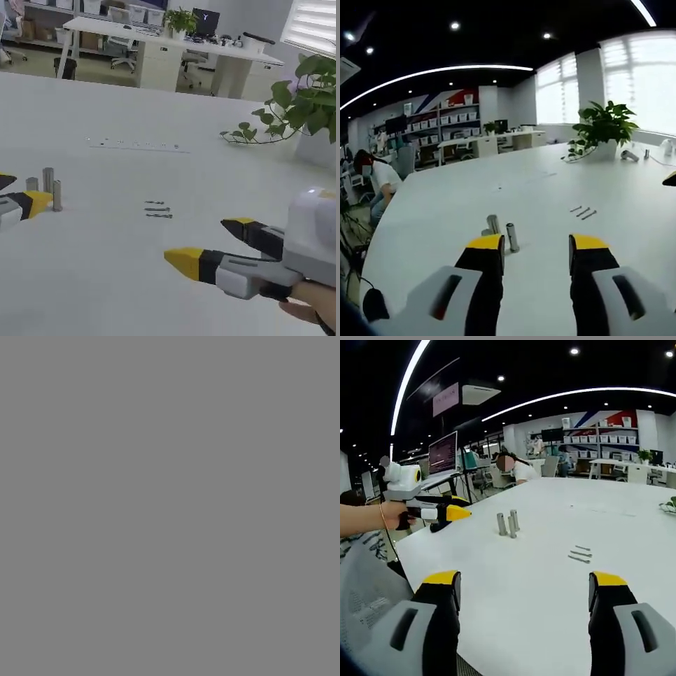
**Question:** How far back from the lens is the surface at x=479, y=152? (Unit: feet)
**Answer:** 10.2

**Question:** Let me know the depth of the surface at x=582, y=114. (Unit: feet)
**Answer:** 2.7

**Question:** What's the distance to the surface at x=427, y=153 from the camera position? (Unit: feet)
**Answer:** 15.6

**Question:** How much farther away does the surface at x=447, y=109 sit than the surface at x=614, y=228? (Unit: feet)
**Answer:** 15.2

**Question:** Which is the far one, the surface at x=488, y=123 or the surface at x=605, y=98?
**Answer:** surface at x=488, y=123

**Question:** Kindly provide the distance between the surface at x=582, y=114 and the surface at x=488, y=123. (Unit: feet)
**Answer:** 9.9

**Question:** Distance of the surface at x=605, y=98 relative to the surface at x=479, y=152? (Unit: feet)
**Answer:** 9.0

